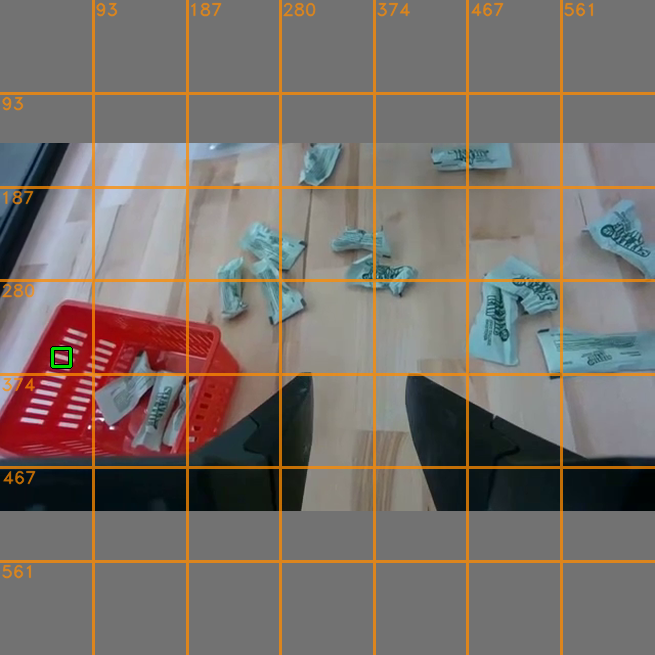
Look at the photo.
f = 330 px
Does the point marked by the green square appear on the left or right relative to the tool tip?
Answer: left
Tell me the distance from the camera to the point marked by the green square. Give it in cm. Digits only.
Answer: 25.5
